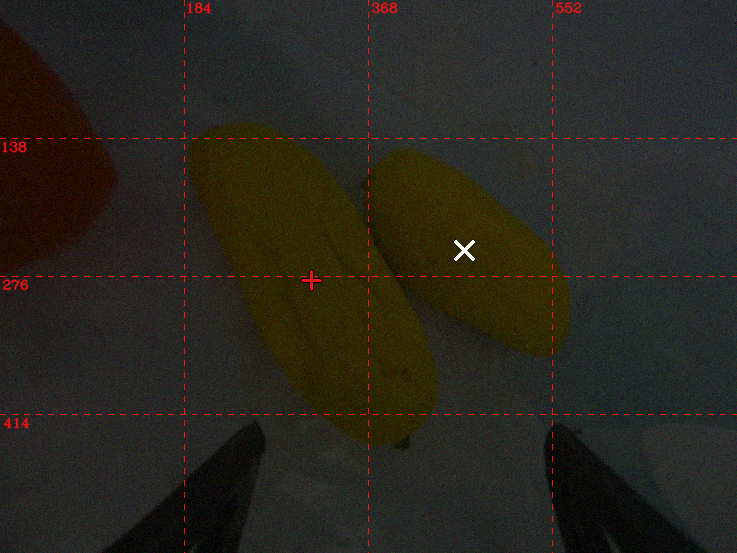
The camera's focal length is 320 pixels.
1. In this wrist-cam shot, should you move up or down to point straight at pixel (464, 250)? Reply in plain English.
Aiming the end effector at pixel (464, 250) requires, in the camera image, a move up.
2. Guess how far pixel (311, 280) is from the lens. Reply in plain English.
Pixel (311, 280) sits 10.5 centimeters from the camera.
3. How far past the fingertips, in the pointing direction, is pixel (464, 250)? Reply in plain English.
The axial distance from the jaws to pixel (464, 250) is 5.5 centimeters.
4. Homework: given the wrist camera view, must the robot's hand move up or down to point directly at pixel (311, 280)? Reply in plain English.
In the wrist camera image, pointing straight at pixel (311, 280) requires the gripper to move up.
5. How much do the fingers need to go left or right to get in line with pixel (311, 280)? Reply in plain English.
The side-to-side move that centers the gripper on pixel (311, 280) is 2.9 centimeters left.
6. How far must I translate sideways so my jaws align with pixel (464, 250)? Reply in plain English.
In the left-right direction, pixel (464, 250) is displaced from the claw by 2.7 centimeters right.
